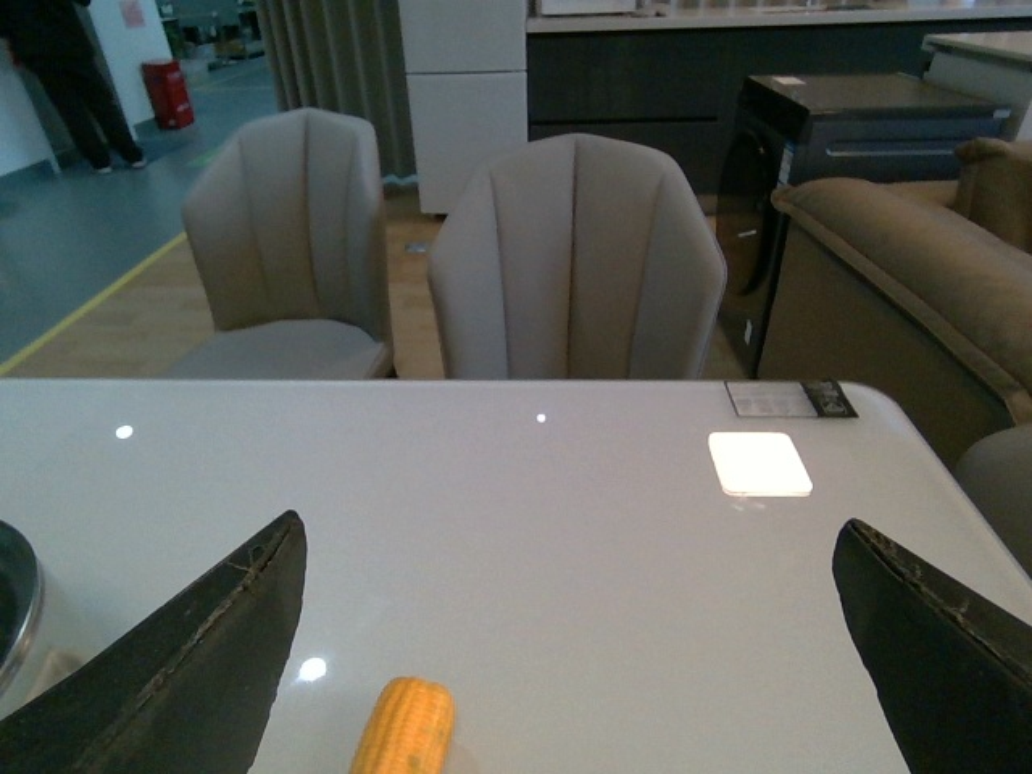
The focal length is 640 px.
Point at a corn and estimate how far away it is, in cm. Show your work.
Pixel: (407, 734)
Edge pixels: (369, 720), (447, 746)
Span in the image = √((447 − 369)² + (746 − 720)²) = 82 px
Real span ≈ 4.8 cm
Depth = focal length × real span / span in the image = 640 × 4.8 / 82 = 37.5 cm
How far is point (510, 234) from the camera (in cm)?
101.1
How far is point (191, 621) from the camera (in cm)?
7.3
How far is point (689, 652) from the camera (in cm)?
48.4
